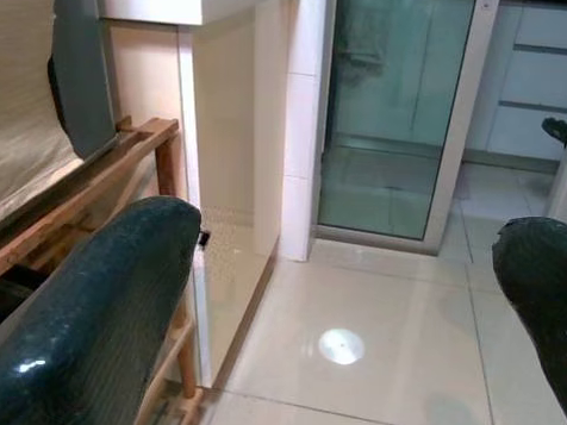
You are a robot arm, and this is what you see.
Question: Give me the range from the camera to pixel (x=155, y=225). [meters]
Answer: Depth: 0.084 meters.

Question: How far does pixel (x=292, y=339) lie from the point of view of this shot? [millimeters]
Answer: Around 1126 millimeters.

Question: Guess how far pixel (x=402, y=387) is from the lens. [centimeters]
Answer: Estimated at 101.9 centimeters.

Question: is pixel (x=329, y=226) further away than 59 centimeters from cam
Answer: yep

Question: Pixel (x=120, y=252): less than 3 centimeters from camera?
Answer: nope

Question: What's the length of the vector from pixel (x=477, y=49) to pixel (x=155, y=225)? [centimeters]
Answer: Around 123.7 centimeters, point to point.

